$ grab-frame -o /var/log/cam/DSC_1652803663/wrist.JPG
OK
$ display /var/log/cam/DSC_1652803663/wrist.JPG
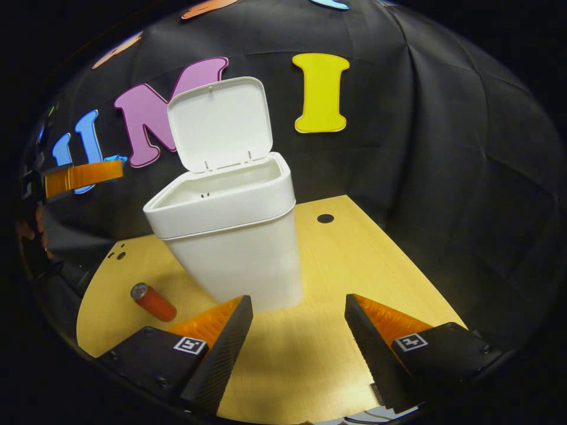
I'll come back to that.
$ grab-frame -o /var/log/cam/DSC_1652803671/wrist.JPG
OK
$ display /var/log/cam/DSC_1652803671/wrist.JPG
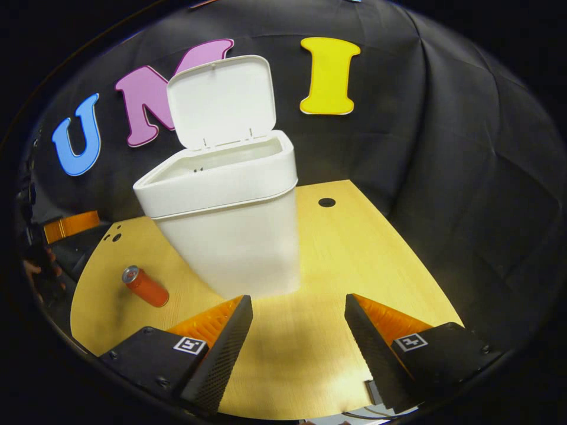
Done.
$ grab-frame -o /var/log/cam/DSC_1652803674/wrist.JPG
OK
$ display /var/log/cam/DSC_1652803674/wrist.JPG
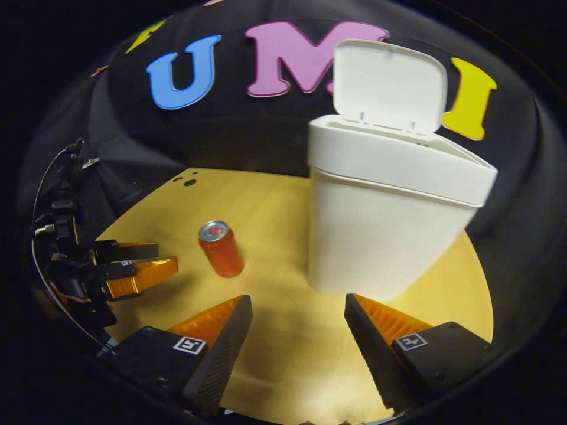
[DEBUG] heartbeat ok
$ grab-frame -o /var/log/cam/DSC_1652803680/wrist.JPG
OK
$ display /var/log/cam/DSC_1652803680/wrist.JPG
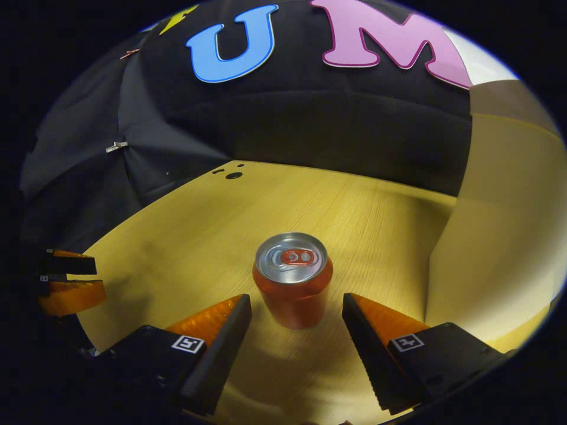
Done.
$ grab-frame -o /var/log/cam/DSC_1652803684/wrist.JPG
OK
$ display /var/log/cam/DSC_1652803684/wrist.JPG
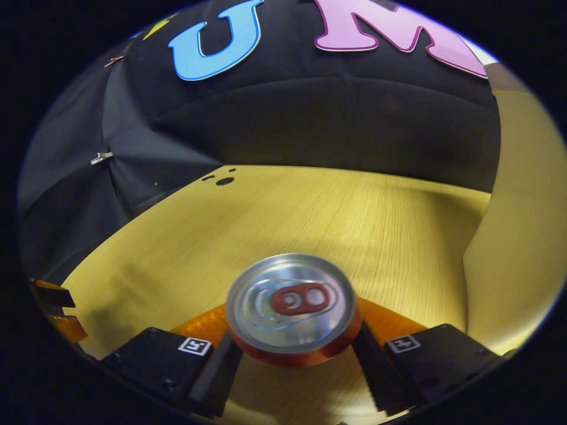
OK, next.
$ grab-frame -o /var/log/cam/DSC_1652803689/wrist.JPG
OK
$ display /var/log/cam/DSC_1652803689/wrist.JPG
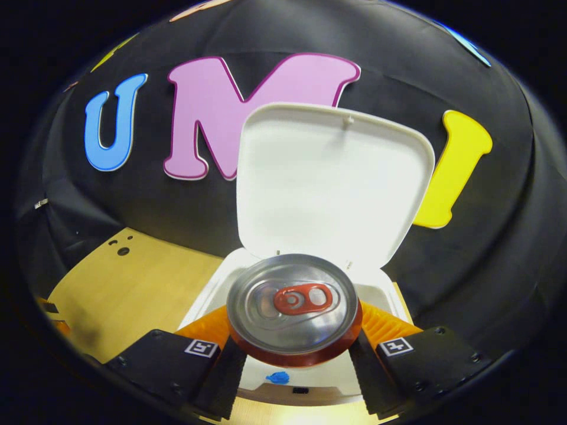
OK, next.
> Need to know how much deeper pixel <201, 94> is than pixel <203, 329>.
166 millimeters
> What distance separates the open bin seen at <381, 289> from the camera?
190 millimeters
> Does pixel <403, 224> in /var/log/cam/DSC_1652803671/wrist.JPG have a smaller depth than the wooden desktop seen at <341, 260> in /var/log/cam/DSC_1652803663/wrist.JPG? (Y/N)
N
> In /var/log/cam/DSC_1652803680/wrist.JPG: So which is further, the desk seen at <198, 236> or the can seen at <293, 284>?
The desk
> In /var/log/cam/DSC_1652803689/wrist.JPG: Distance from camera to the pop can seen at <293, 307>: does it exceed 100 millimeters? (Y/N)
N
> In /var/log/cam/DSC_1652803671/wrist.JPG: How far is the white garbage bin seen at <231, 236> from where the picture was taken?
226 millimeters
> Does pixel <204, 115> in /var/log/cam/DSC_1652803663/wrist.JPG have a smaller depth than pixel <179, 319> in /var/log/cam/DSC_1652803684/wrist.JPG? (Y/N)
N
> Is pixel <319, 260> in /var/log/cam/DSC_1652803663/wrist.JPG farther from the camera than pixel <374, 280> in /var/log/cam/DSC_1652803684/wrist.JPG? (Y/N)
Y
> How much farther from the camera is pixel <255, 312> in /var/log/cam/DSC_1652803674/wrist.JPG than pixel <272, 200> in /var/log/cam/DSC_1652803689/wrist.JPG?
87 millimeters
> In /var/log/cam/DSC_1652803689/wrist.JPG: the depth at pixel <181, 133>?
296 millimeters
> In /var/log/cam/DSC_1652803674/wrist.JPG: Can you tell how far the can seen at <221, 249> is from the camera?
289 millimeters
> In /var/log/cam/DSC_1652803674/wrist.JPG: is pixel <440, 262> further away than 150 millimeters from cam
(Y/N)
Y
